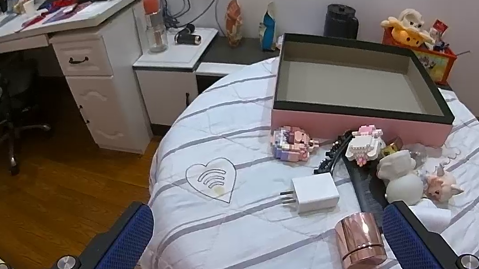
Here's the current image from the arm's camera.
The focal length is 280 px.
To tow the white charger at (313, 192) toward the nearer side edge of the picture, do you pull it right?
yes
Would the horizontal pixel coordinate of the centre be smaller than that of the white charger at (313, 192)?
yes
